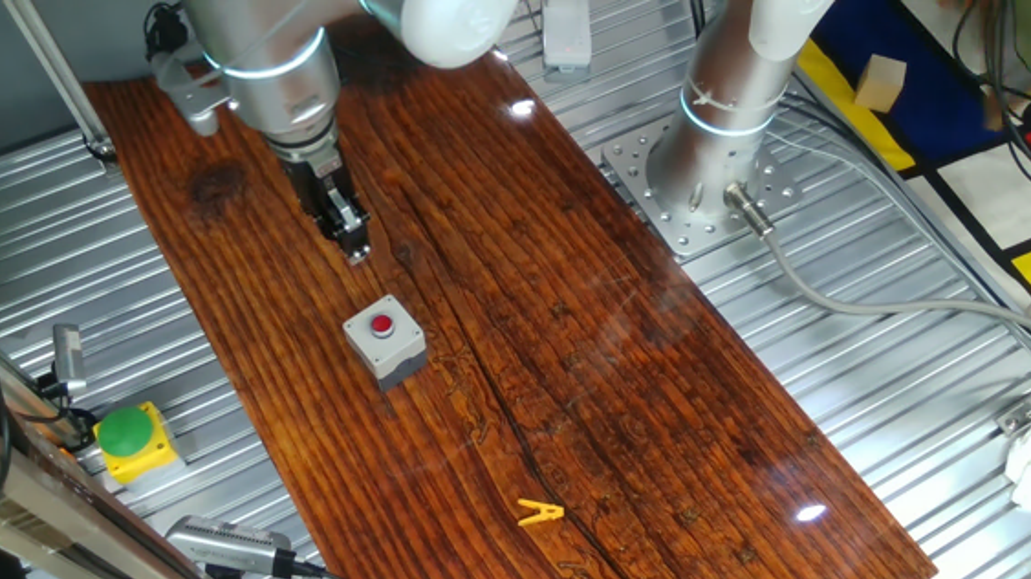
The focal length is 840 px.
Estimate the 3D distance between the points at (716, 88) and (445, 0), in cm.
53.0
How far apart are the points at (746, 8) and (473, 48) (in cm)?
41.5
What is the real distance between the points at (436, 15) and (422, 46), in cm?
2.8
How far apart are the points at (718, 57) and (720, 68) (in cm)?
1.3
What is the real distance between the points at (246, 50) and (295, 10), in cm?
4.9
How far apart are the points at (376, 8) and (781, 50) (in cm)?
52.7
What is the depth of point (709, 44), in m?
1.000
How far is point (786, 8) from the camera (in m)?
0.885
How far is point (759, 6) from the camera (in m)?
0.889
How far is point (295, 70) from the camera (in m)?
0.693
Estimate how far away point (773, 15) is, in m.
0.891
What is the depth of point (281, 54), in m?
0.665
